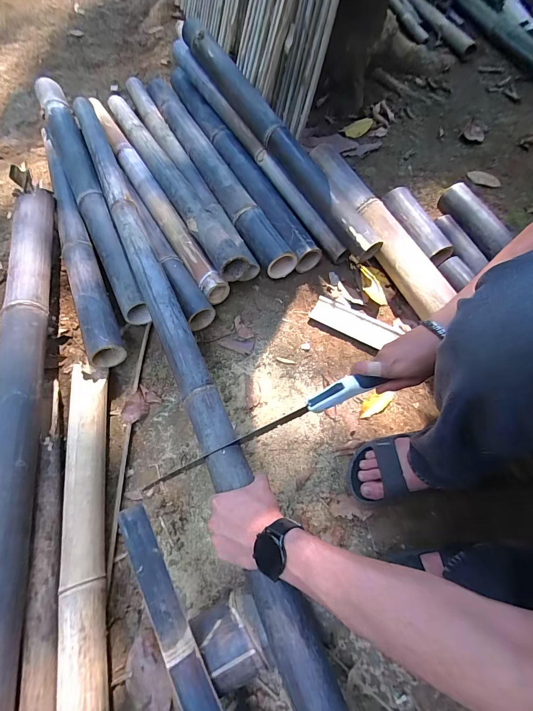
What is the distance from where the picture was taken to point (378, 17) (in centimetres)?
95.2

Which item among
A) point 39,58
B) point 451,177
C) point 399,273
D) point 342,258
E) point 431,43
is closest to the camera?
point 399,273

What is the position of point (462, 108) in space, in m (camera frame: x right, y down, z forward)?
(0.642, -0.808, 1.065)

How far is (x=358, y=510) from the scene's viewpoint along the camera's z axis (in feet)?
1.898

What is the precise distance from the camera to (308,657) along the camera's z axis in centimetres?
36.9

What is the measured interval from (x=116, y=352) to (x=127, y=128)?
76.1cm

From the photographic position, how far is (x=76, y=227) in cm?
77.5

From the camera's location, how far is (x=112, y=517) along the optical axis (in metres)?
0.572

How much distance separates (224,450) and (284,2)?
3.086 feet

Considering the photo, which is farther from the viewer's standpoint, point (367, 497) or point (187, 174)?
point (187, 174)

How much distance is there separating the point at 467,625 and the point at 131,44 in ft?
6.489

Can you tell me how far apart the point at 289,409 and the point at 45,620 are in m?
0.487

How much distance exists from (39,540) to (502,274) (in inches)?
26.85

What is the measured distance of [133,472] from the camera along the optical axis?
61.0 cm

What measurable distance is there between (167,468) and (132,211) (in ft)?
1.810

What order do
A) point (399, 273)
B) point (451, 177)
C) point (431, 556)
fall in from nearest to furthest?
point (431, 556)
point (399, 273)
point (451, 177)

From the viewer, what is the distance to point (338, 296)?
2.554 ft

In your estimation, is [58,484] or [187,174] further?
[187,174]

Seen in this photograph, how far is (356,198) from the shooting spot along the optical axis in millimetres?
826

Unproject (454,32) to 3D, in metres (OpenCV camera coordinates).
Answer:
(0.673, -1.154, 1.164)

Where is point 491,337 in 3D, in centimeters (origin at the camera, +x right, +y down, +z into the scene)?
(16.3, -1.3, 23.6)

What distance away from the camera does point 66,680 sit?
427 millimetres

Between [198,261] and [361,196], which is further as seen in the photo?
[361,196]
